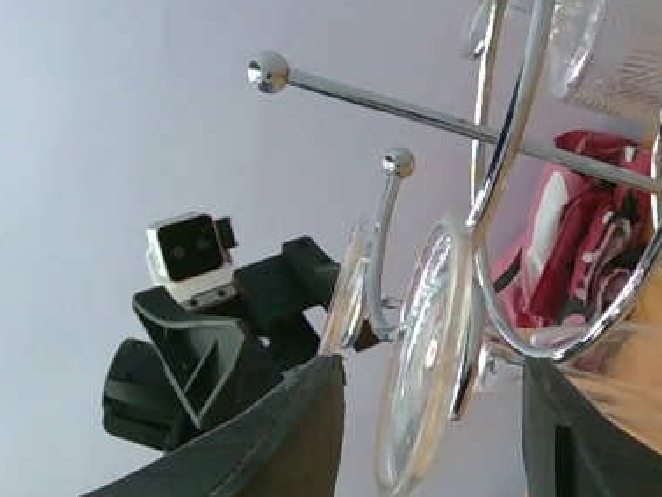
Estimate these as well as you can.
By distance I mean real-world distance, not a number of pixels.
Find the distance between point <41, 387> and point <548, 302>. My estimate is 0.605 m.
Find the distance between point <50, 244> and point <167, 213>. My estimate is 0.138 m.
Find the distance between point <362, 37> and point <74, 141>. My estimate is 0.334 m.
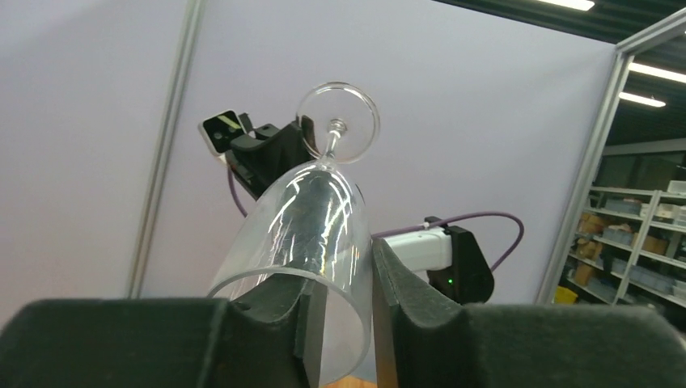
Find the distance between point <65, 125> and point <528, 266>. My estimate is 1.195 m.
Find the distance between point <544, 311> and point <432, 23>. My estimate is 0.912 m.
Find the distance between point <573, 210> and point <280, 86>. My estimate is 0.766 m.
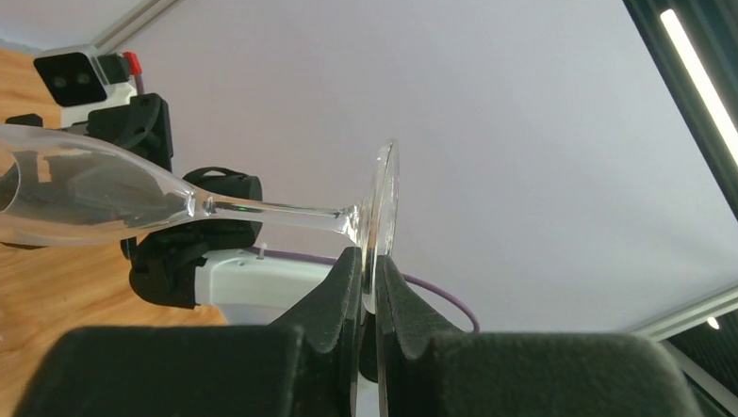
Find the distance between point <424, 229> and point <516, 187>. My estimate is 0.189 m.
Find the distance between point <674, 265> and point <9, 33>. My estimate is 1.238 m.
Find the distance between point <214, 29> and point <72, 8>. My estimate is 0.237 m.
